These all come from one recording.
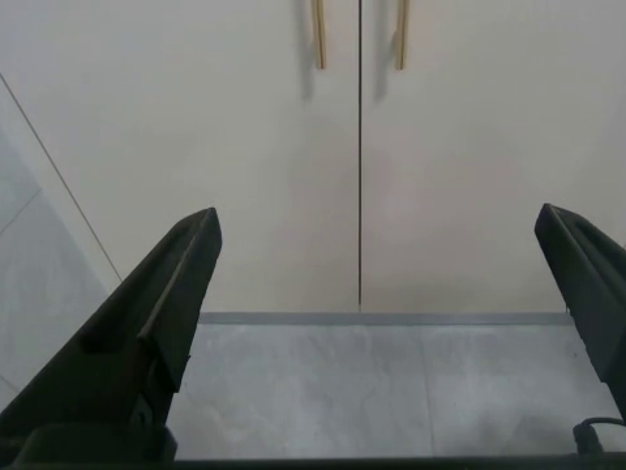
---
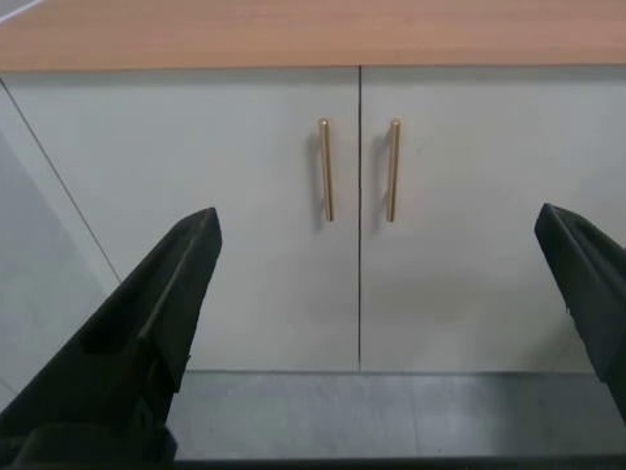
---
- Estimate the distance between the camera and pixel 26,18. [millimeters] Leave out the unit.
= 505
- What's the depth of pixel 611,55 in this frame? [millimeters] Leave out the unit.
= 398
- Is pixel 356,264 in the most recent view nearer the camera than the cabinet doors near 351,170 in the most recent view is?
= no
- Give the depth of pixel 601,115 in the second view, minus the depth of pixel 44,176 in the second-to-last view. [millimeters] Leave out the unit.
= -107
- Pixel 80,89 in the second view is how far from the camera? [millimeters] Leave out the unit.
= 469
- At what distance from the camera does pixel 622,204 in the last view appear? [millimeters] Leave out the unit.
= 531
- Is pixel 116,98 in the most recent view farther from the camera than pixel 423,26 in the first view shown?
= yes
